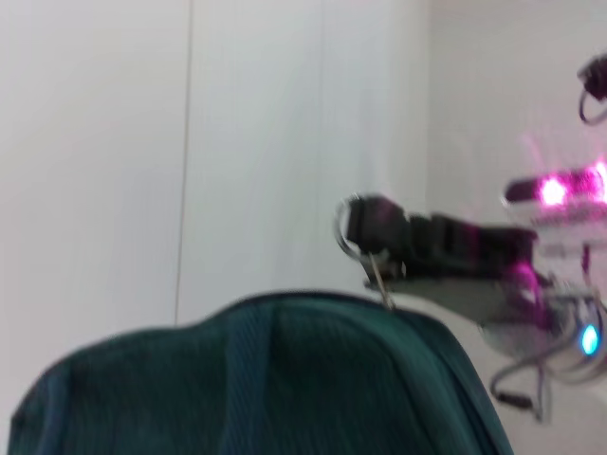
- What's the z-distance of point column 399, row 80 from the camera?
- 1.47 meters.
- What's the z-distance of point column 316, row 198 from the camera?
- 1.01 meters.
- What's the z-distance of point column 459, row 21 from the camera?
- 1.75 meters.
